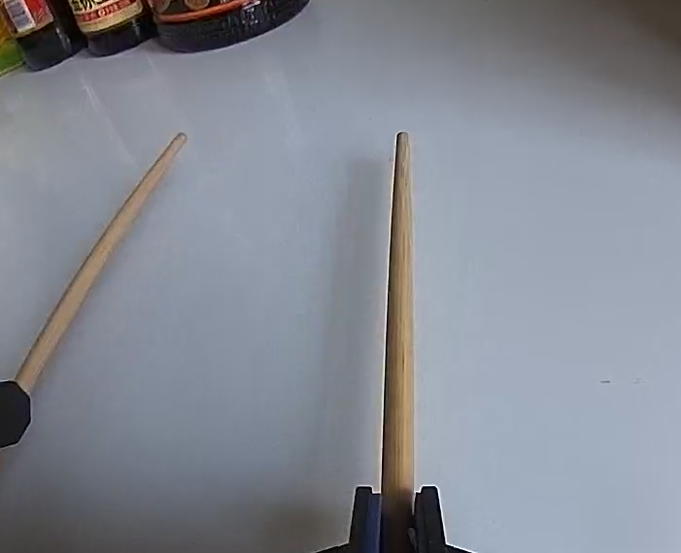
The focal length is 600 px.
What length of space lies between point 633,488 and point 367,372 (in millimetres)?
80

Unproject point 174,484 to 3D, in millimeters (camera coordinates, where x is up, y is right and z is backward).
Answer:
(-57, -48, -156)

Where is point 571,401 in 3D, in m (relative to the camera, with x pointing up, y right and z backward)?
(-0.032, 0.062, -0.148)

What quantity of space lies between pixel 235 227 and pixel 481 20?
0.184 meters

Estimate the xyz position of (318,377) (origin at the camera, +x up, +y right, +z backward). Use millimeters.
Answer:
(-29, -7, -170)

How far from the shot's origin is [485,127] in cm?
23.3

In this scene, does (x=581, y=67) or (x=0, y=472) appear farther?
(x=581, y=67)

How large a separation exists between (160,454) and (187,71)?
23.9cm

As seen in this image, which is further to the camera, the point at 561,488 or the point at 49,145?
the point at 49,145

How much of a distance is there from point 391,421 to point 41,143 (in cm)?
29.1

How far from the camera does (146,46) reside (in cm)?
37.4

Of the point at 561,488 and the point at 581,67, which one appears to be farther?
the point at 581,67

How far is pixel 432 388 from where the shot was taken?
0.524ft

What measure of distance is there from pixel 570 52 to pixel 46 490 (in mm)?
288

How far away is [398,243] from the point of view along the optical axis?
0.171 metres

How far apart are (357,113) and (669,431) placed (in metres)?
0.182

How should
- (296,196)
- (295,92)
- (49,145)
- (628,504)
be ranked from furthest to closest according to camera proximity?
(49,145)
(295,92)
(296,196)
(628,504)

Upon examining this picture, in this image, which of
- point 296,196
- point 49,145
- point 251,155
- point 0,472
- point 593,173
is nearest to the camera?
point 0,472

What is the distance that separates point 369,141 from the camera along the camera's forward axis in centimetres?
24.0

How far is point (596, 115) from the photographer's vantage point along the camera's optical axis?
0.226m

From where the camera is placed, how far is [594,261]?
17.7cm

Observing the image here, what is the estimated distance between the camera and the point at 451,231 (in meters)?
0.197

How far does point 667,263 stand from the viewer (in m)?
0.171
